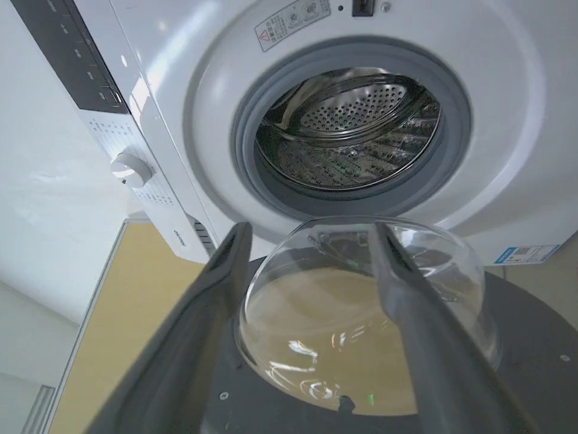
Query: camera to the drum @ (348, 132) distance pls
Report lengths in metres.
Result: 0.761 metres
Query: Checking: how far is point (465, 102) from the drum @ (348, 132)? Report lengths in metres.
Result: 0.420 metres
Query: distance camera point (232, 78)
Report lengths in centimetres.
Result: 34.4 centimetres
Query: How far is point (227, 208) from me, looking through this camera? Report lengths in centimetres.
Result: 51.2 centimetres
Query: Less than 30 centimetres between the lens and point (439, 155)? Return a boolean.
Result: false
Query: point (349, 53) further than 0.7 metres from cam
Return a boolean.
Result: false
